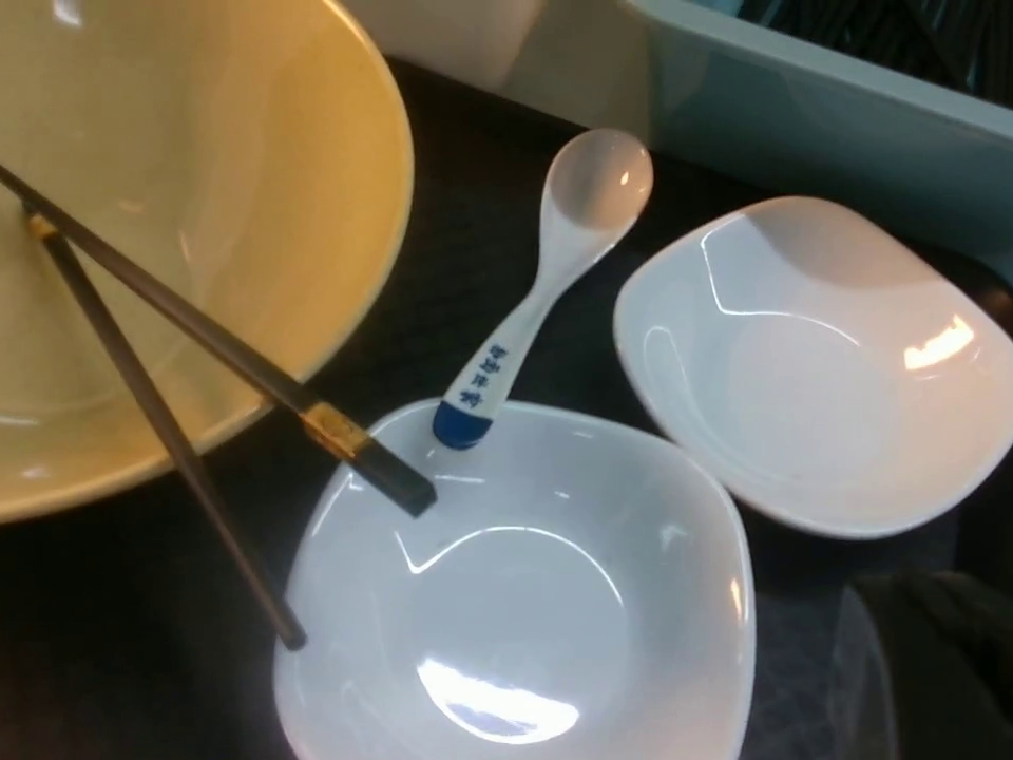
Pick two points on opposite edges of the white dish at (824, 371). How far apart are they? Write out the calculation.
True size ≈ 13.0 cm
Opposite edges: (677, 241), (965, 496)
Size in pixels = sqrt((965 - 677)^2 + (496 - 241)^2) = 385 px
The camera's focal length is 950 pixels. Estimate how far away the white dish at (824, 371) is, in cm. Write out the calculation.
Distance = focal length * true size / size in pixels = 950 * 13.0 / 385 = 32.1 cm
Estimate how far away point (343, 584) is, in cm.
27.1
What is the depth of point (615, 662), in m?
0.284
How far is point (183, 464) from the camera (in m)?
0.222
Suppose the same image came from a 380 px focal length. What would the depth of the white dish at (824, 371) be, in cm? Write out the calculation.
Distance = focal length * true size / size in pixels = 380 * 13.0 / 385 = 12.8 cm
